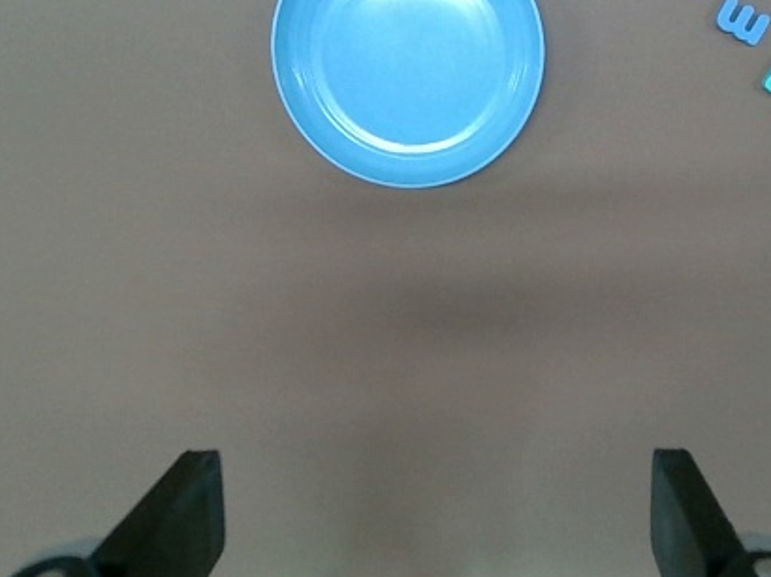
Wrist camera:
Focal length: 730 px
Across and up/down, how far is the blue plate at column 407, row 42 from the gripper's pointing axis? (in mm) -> left by 49 mm, up by 139 mm
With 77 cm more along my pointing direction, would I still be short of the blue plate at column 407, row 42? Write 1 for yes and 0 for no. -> 0
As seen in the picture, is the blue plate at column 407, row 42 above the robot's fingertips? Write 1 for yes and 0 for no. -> 1
